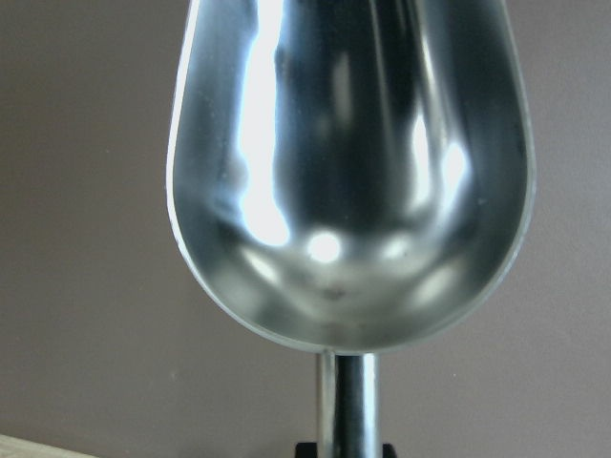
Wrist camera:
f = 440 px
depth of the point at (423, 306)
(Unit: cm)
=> Roughly 16.8 centimeters from the viewpoint.
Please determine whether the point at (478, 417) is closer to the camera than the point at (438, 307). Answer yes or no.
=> No
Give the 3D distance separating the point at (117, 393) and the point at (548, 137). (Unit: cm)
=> 28.8 centimeters
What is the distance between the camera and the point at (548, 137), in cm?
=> 24.0 centimeters, roughly.
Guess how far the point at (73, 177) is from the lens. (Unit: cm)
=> I'd estimate 24.7 centimeters.
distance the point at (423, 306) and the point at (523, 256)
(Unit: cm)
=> roughly 11.4 centimeters
